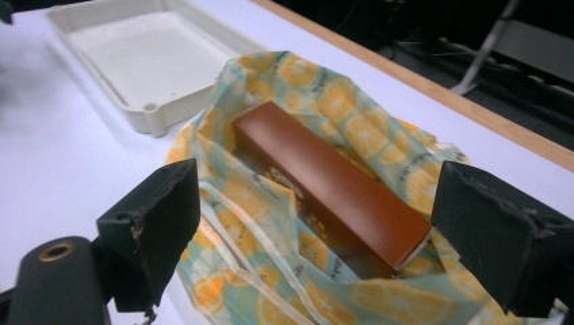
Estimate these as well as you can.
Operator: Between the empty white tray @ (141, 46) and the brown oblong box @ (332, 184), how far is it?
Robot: I'd say 40.6 cm.
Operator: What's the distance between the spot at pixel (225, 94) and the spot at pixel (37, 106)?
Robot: Roughly 26.9 cm in a straight line.
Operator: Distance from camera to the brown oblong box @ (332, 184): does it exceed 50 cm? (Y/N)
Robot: N
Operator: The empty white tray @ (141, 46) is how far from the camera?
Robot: The camera is 46.5 cm from the empty white tray @ (141, 46).
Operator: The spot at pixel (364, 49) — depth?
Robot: 55.6 cm.
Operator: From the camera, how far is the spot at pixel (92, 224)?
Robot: Maybe 25.6 cm.
